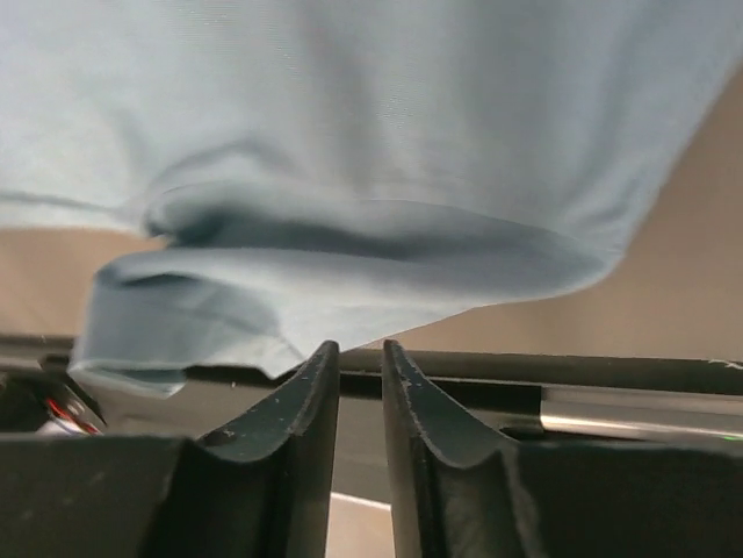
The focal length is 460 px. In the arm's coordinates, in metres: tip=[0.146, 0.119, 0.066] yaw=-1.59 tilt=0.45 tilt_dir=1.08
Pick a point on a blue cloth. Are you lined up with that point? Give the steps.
Blue cloth: at (356, 171)
Going straight down, the gripper lands at: (411, 260)
Gap right in the picture ≈ -0.023 m
Gap up in the picture ≈ 0.035 m
Picture right, in the arm's axes = (cos(yaw), sin(yaw)) = (cos(-1.59), sin(-1.59)) = (-0.019, -1.000)
Picture up, in the arm's axes = (-sin(yaw), cos(yaw)) = (1.000, -0.019)
Move = gap right × picture right + gap up × picture up = -0.023 × (-0.019, -1.000) + 0.035 × (1.000, -0.019) = (0.035, 0.022) m
Goal = tip + move = (0.146, 0.119) + (0.035, 0.022) = (0.181, 0.141) m
Distance to move = √(0.035² + 0.022²) = 0.041 m
Lined up (within 0.02 m)? 0.041 ≥ 0.02, so no
